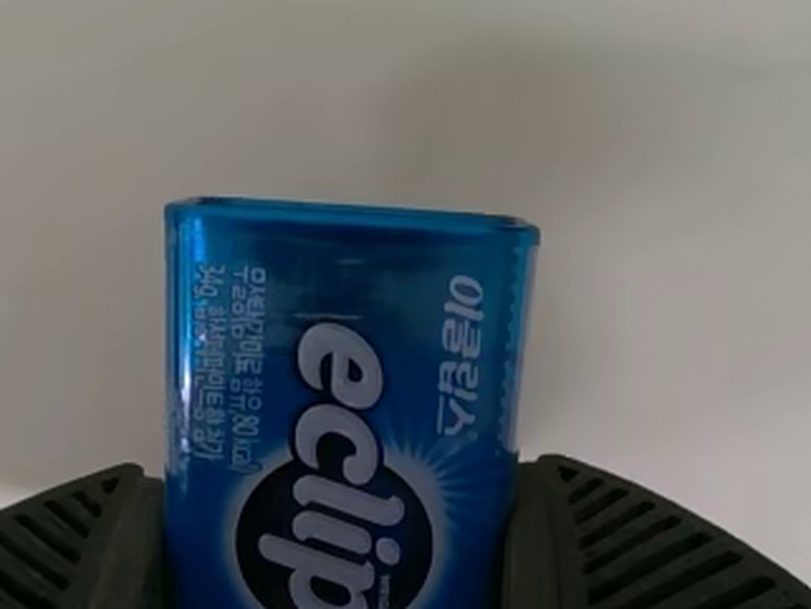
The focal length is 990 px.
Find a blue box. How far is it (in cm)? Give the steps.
Position in the image: (344, 339)
Endpoints: (165, 524), (498, 545)
Size in the image = sqrt((498 - 165)^2 + (545 - 524)^2) = 334 px
True size ≈ 3.7 cm
Depth = focal length * true size / size in the image = 990 * 3.7 / 334 = 11.0 cm
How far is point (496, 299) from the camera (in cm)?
10.6
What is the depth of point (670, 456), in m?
0.15
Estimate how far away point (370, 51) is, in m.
0.14
